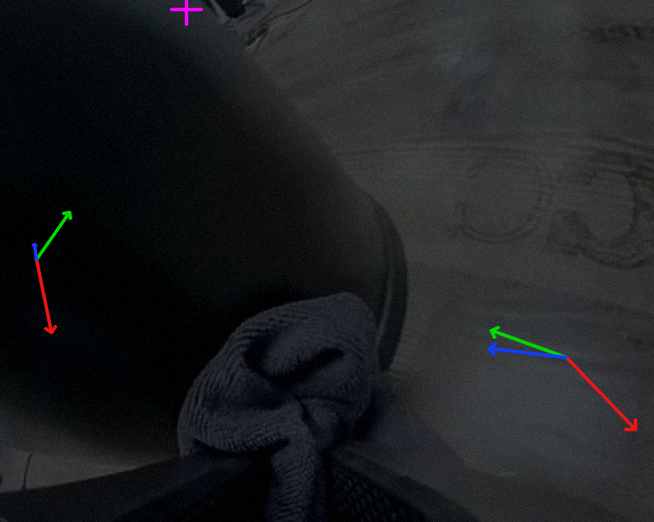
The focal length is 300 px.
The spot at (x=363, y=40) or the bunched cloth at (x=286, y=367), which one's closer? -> The bunched cloth at (x=286, y=367).
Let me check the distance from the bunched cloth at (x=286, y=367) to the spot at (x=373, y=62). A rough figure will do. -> 0.35 metres.
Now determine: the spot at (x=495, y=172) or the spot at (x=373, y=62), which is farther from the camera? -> The spot at (x=373, y=62).
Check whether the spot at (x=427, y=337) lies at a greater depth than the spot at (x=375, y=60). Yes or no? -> No.
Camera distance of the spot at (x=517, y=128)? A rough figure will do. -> 0.17 metres.
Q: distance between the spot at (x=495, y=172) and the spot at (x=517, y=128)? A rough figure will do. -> 0.04 metres.
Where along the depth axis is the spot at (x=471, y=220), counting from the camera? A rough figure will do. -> 0.16 metres.
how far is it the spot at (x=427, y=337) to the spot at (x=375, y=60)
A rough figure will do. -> 0.32 metres.
